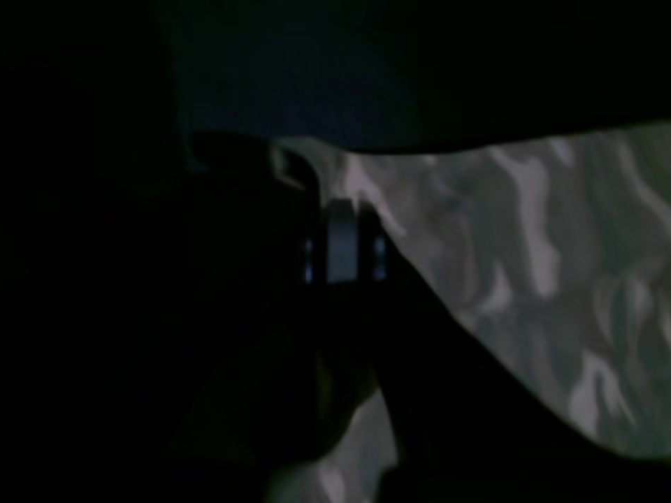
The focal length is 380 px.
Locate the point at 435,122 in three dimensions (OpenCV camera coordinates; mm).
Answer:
(46, -59, 174)

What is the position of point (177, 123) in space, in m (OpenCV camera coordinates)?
(-0.063, -0.051, 0.151)

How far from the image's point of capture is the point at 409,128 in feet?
0.56

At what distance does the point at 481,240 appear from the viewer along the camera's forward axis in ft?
0.57

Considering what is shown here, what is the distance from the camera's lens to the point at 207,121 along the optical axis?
0.15m

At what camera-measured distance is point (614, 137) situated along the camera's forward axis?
7.71 inches

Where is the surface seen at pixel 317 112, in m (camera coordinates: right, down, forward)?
(-0.008, -0.059, 0.162)

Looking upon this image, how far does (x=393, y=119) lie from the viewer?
0.17 meters

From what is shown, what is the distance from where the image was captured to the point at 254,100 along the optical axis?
15.6cm

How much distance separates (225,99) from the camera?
0.15 meters

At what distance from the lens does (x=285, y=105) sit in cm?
15.9

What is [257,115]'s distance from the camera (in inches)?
6.16
